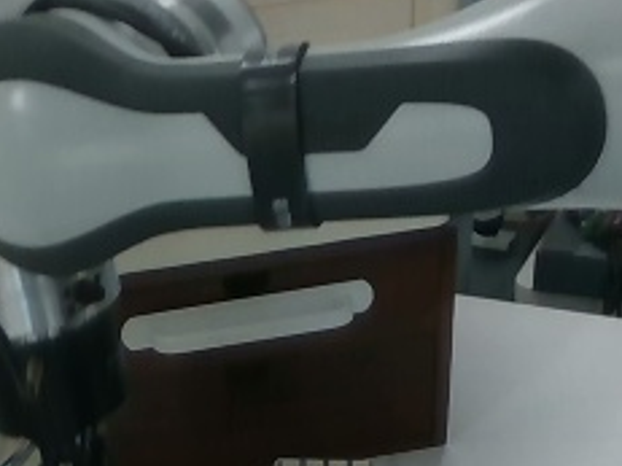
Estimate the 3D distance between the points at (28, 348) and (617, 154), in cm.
31.5
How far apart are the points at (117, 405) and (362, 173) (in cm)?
24.4
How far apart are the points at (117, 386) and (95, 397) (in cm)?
1.5
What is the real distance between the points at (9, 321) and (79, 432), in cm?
6.7
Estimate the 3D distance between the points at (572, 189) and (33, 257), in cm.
20.7
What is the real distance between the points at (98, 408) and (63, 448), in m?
0.03
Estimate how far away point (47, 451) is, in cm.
80.4
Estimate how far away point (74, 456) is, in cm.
80.3
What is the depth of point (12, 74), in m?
0.62
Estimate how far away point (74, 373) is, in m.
0.79
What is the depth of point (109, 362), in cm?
80.2
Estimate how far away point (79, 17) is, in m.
0.65
